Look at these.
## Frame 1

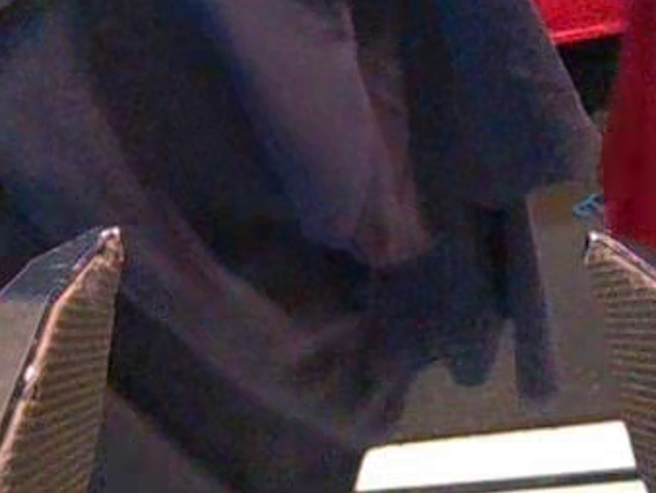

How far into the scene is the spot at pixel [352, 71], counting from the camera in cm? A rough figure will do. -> 28 centimetres.
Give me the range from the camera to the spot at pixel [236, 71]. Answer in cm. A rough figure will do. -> 25 centimetres.
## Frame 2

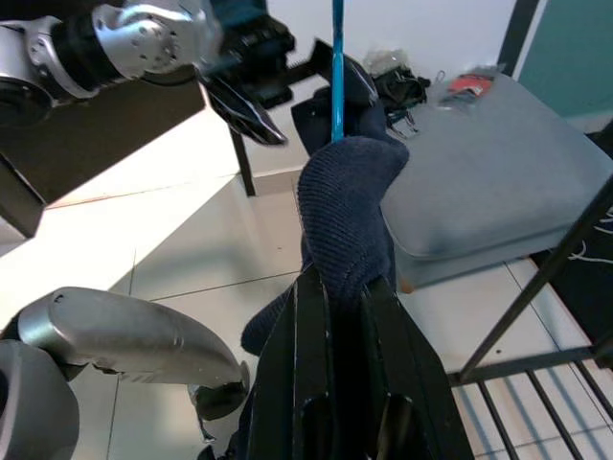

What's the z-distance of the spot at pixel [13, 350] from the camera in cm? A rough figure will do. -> 33 centimetres.
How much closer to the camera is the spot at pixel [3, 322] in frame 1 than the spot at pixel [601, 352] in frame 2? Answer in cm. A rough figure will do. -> 70 centimetres.
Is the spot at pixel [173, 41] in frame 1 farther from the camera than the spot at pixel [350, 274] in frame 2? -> Yes.
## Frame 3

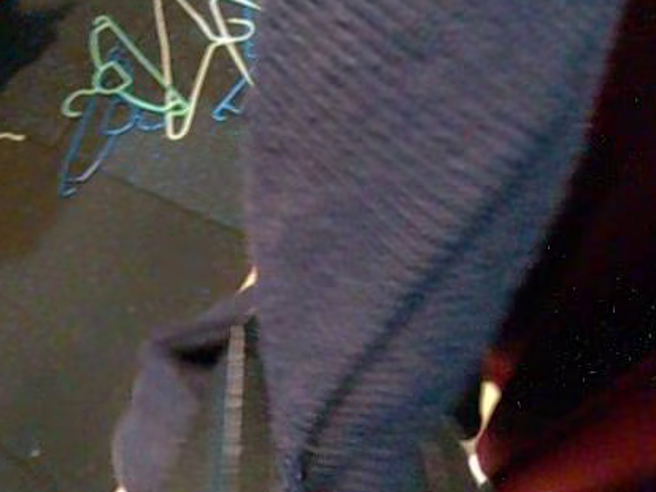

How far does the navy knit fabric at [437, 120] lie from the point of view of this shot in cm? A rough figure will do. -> 6 centimetres.
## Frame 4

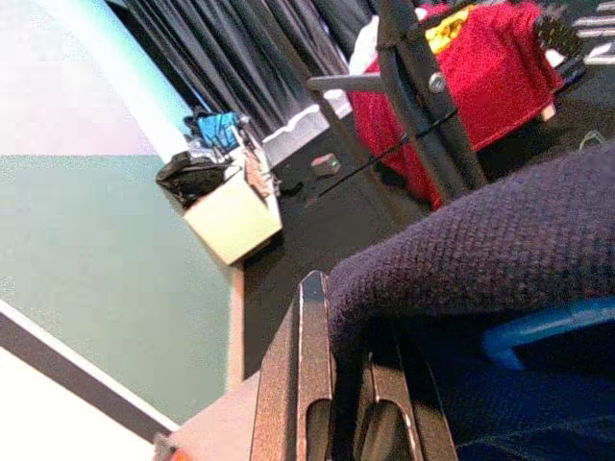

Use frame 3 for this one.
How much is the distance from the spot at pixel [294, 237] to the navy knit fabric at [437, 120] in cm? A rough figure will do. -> 2 centimetres.
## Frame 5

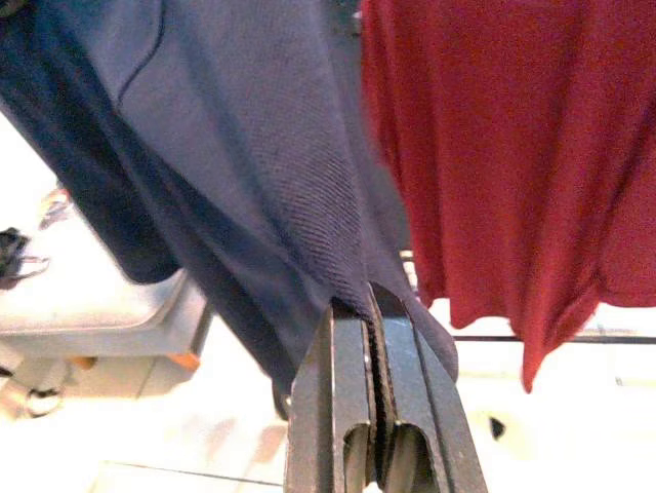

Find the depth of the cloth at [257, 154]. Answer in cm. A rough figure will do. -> 9 centimetres.
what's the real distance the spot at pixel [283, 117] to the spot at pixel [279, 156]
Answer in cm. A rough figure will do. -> 1 centimetre.
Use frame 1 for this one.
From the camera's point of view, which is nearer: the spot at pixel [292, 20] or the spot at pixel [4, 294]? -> The spot at pixel [4, 294].
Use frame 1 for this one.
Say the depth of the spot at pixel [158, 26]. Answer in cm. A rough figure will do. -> 24 centimetres.
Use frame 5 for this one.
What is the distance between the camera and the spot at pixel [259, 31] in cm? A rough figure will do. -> 10 centimetres.
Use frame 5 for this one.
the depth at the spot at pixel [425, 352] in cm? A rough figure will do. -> 8 centimetres.
